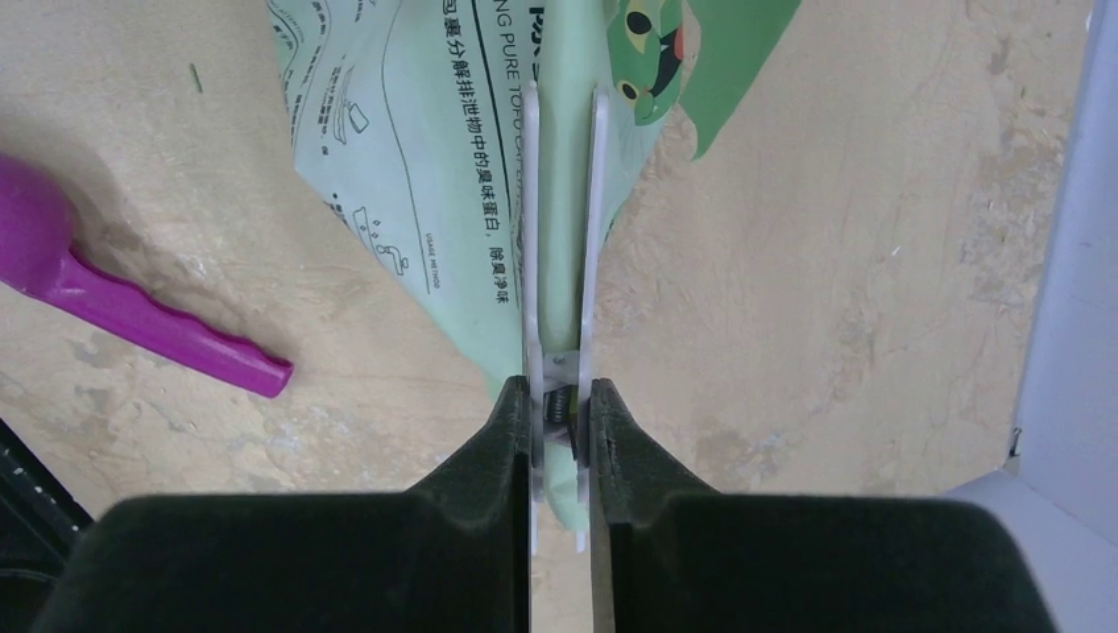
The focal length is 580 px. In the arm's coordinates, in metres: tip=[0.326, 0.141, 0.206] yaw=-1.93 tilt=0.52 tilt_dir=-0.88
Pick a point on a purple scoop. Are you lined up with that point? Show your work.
Purple scoop: at (44, 269)
Going straight down, the gripper lands at: (520, 303)
Offset right in the picture ≈ -0.188 m
Offset up in the picture ≈ -0.005 m, after correcting for the viewing angle (in raw pixels, the point is above the landing spot)
Picture right, in the arm's axes = (cos(yaw), sin(yaw)) = (cos(-1.93), sin(-1.93)) = (-0.352, -0.936)
Picture up, in the arm's axes = (-sin(yaw), cos(yaw)) = (0.936, -0.352)
Move = offset right × picture right + offset up × picture up = -0.188 × (-0.352, -0.936) + (-0.005) × (0.936, -0.352) = (0.061, 0.178) m
Goal = tip + move = (0.326, 0.141) + (0.061, 0.178) = (0.387, 0.319) m
Length of the move = √(0.061² + 0.178²) = 0.188 m
Lined up (within 0.02 m)? 0.188 ≥ 0.02, so no
